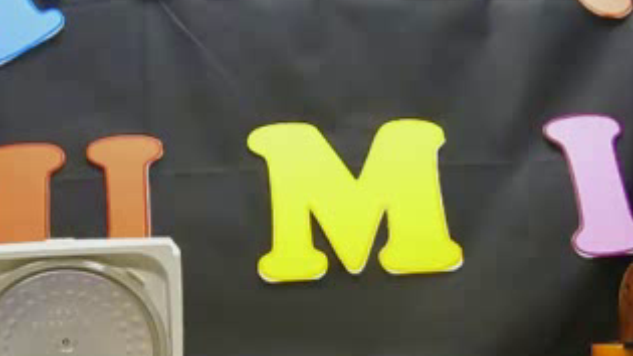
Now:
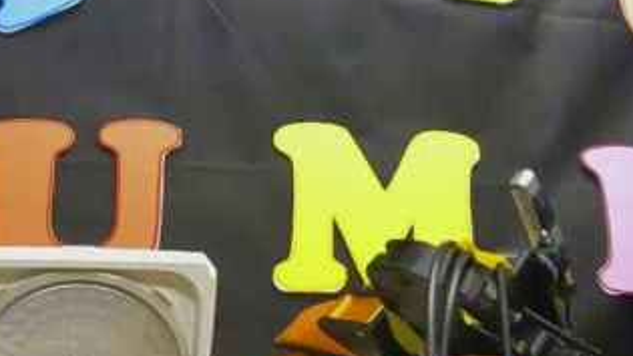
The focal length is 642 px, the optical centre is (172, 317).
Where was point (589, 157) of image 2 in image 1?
[552, 130]
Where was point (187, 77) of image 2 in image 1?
[163, 92]
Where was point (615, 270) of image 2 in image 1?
[588, 234]
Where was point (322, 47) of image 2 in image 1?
[286, 52]
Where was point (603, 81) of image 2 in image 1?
[559, 56]
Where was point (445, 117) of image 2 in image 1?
[408, 106]
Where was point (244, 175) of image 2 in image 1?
[223, 178]
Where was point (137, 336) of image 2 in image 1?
[117, 313]
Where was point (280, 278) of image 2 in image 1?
[265, 270]
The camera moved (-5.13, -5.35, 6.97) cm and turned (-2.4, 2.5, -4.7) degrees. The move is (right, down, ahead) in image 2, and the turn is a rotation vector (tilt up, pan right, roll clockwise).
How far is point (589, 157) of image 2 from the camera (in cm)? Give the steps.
In image 1: (552, 130)
Lens distortion: too large to triangulate
Estimated depth ≈ 91.3 cm
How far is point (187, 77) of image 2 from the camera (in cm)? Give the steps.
In image 1: (163, 92)
Lens distortion: too large to triangulate
Estimated depth ≈ 97.5 cm
